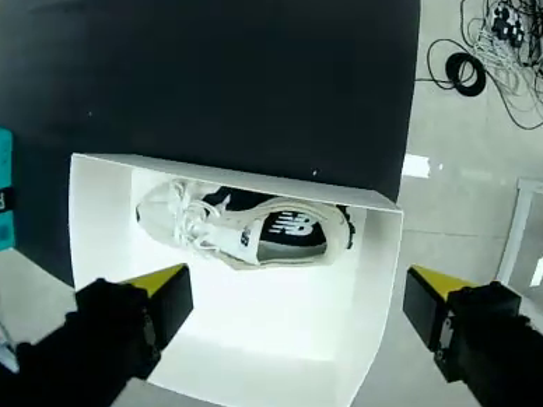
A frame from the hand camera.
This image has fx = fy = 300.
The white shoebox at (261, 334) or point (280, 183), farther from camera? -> The white shoebox at (261, 334).
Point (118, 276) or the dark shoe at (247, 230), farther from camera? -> Point (118, 276).
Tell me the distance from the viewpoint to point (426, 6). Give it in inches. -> 37.3 inches.
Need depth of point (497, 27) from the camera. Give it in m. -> 0.854 meters.
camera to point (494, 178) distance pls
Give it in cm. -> 105.0 centimeters.
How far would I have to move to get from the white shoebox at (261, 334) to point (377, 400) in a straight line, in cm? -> 139.9 centimeters.
